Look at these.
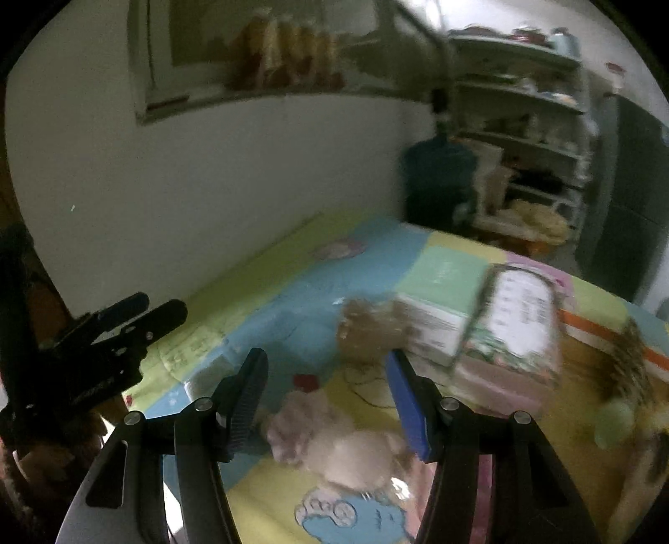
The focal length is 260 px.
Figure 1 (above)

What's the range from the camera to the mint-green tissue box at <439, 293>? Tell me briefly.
18.9 cm from the camera.

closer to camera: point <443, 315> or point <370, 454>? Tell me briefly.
Point <370, 454>, I think.

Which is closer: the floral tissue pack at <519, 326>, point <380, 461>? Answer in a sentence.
It's point <380, 461>.

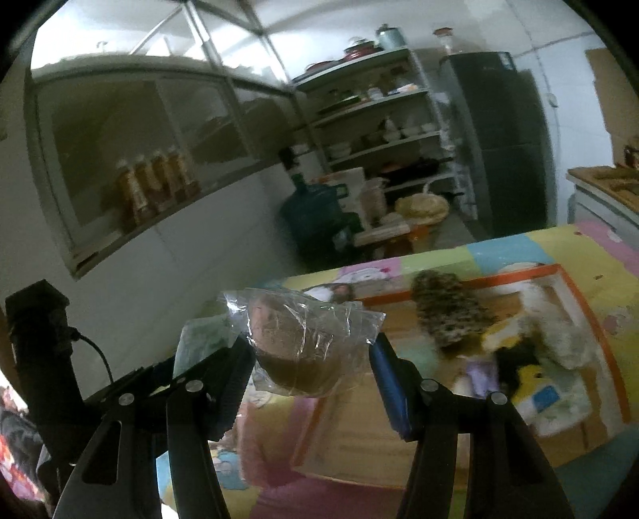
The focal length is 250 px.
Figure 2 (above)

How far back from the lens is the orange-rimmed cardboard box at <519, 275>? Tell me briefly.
Estimated at 22.5 cm.

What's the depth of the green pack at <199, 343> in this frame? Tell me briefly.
About 16.6 cm from the camera.

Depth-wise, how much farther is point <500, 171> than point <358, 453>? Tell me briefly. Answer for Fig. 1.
By about 85.9 cm.

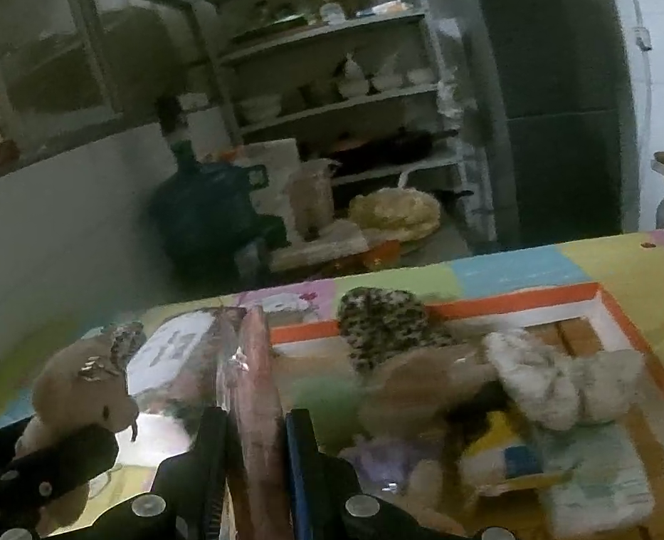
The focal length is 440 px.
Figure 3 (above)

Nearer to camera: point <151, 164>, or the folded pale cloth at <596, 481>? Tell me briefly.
The folded pale cloth at <596, 481>, I think.

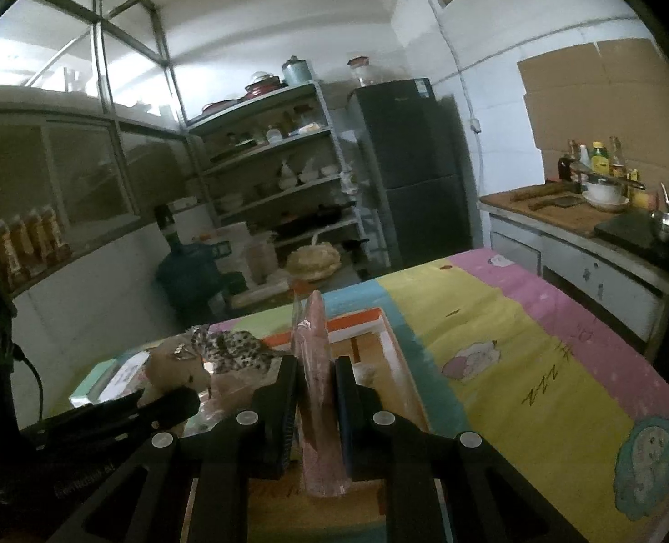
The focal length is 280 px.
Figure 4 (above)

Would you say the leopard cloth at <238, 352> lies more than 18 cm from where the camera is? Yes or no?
yes

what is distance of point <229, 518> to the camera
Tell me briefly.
3.8 cm from the camera.

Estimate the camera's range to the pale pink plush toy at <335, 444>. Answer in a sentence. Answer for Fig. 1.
That's 13.9 cm.

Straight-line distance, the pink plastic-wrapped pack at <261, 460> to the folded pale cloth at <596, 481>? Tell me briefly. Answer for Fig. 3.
approx 16.9 cm

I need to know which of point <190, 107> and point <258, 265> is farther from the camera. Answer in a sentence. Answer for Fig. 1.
That would be point <258, 265>.

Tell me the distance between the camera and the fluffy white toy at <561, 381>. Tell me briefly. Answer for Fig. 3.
About 19.6 cm from the camera.

